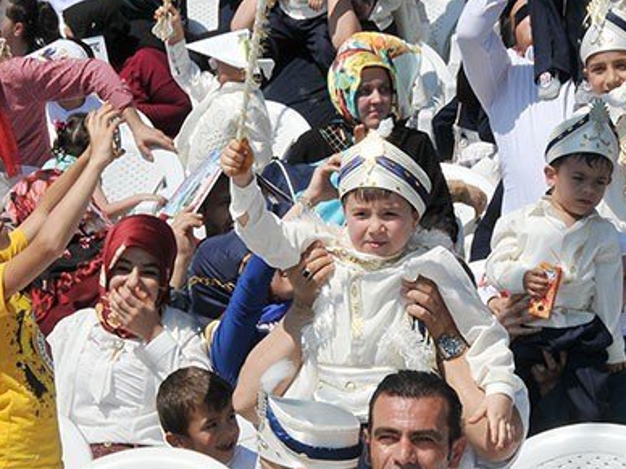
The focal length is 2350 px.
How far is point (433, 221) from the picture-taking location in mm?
6160

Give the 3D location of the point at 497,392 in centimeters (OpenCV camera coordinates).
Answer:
(43, 36, 541)

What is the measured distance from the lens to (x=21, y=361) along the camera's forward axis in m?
6.45

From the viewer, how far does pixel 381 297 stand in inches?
220

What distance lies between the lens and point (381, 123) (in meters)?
7.22

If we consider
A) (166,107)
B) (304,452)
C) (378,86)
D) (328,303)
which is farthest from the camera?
(166,107)

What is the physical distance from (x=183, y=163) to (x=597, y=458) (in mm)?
2838

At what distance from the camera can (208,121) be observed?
811cm

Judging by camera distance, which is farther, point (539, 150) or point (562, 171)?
point (539, 150)

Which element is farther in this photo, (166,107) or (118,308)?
(166,107)

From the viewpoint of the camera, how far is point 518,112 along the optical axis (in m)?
7.92

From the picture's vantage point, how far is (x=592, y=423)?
631 centimetres

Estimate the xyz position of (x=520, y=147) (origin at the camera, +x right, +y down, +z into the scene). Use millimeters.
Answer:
(684, -287, 7762)

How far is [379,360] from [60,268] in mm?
1978

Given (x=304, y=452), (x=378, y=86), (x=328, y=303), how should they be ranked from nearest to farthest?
(x=304, y=452)
(x=328, y=303)
(x=378, y=86)

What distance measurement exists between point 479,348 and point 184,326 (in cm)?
128

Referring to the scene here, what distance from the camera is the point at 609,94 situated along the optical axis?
7341mm

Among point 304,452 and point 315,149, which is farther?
point 315,149

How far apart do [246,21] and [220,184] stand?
9.25ft

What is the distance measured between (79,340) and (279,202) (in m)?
0.91

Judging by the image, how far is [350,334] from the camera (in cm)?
560

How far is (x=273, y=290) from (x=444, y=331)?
745mm

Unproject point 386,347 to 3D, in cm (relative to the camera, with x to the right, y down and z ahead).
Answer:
(17, 27, 557)
